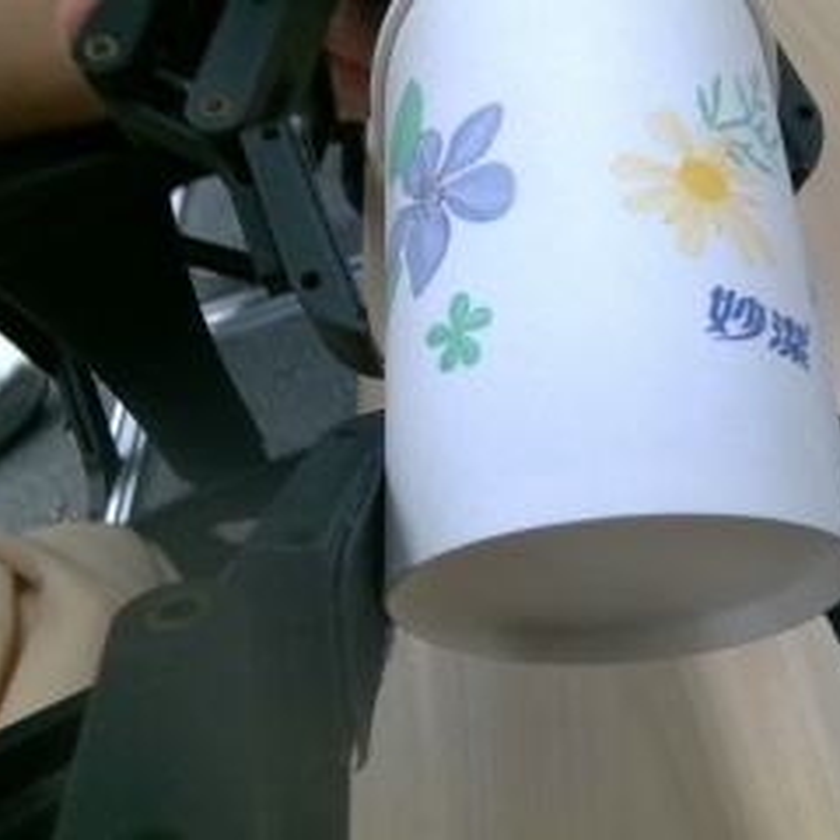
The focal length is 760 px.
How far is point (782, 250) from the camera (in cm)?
7.7
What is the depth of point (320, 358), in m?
1.247
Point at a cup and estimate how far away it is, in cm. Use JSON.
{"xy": [603, 351], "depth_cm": 6.7}
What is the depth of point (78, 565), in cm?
29.8
